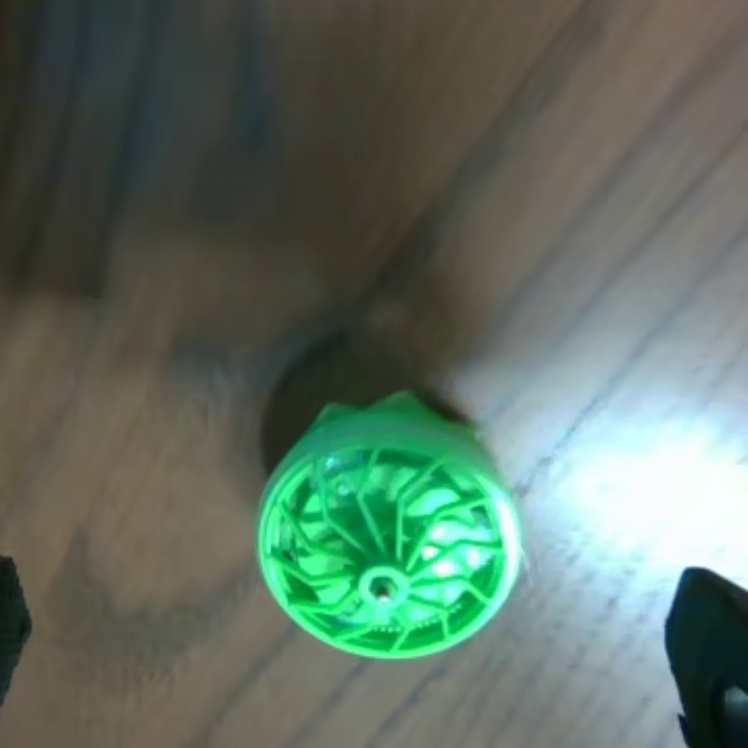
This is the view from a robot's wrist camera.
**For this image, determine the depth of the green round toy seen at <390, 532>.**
12.4 cm.

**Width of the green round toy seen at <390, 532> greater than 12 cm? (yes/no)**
No.

